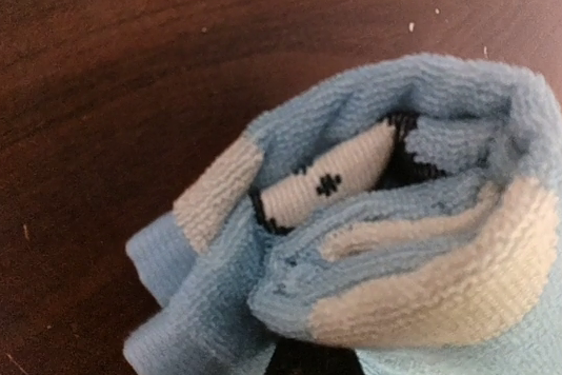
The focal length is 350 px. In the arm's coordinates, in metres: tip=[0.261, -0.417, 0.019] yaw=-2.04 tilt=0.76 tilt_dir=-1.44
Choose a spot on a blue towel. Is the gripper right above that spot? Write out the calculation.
Blue towel: at (389, 217)
Going straight down, the gripper lands at: (294, 306)
Gap right in the picture ~ -0.007 m (as if seen from straight overhead; perspective puts the point's pixel right of the landing spot)
Gap up in the picture ~ 0.038 m
Picture right, in the arm's axes = (cos(yaw), sin(yaw)) = (cos(-2.04), sin(-2.04)) = (-0.452, -0.892)
Picture up, in the arm's axes = (-sin(yaw), cos(yaw)) = (0.892, -0.452)
Move = gap right * picture right + gap up * picture up = -0.007 * (-0.452, -0.892) + 0.038 * (0.892, -0.452) = (0.037, -0.011) m
Goal = tip + move = (0.261, -0.417) + (0.037, -0.011) = (0.298, -0.428) m
Length of the move = sqrt(0.037**2 + (-0.011)**2) = 0.039 m
Lined up (within 0.02 m)? 0.039 >= 0.02, so no
